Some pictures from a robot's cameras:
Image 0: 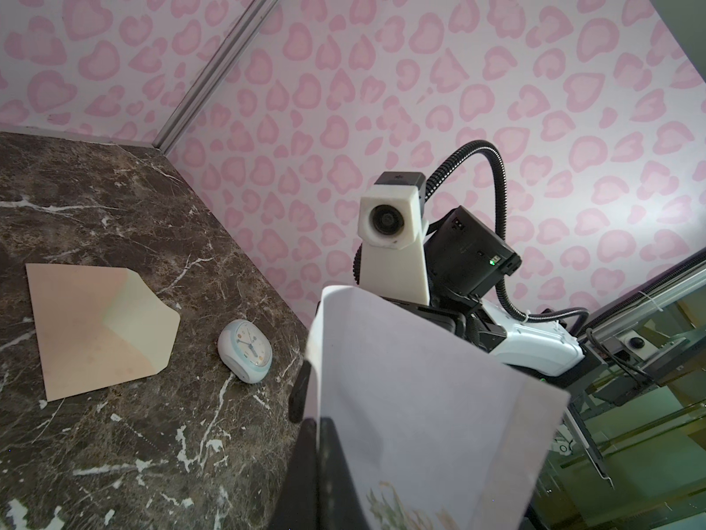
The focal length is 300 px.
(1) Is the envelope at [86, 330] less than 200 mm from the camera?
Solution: No
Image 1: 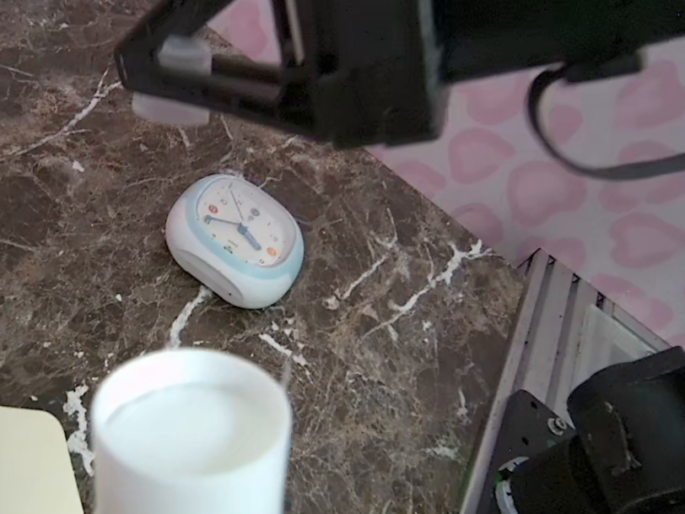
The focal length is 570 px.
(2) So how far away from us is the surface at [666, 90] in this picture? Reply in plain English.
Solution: Looks like 607 mm.
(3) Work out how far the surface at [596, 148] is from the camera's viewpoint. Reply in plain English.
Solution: Approximately 645 mm.
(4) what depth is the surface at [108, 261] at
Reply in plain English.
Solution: Somewhere near 376 mm.
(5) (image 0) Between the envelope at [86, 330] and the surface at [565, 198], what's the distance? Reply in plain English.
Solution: Best guess: 913 mm.
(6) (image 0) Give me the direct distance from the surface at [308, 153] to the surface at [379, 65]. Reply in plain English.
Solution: roughly 238 mm
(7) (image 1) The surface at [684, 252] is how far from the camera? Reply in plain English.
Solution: Its depth is about 666 mm.
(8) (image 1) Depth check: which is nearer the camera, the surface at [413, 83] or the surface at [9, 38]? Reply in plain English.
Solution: It's the surface at [413, 83].
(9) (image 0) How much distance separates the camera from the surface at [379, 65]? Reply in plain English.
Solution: Looks like 676 mm.
